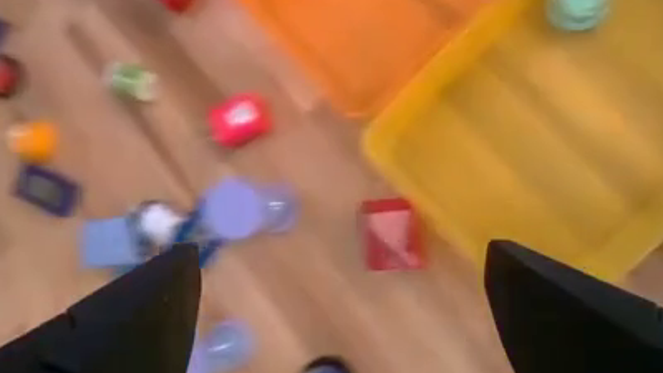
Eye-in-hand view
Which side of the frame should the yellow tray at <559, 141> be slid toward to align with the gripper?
Left

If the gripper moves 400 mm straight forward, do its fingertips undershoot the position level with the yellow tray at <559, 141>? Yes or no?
No

